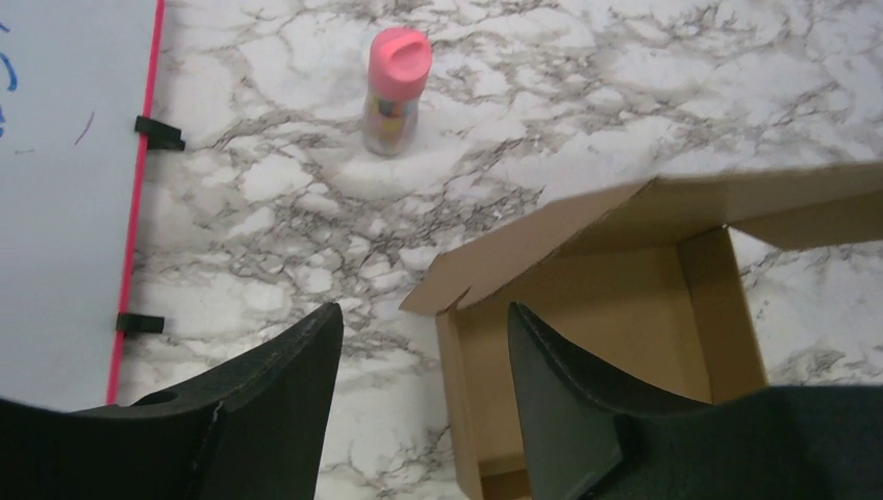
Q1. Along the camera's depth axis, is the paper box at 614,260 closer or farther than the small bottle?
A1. farther

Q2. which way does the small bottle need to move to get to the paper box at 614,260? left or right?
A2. right

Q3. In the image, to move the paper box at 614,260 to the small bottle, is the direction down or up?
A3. up

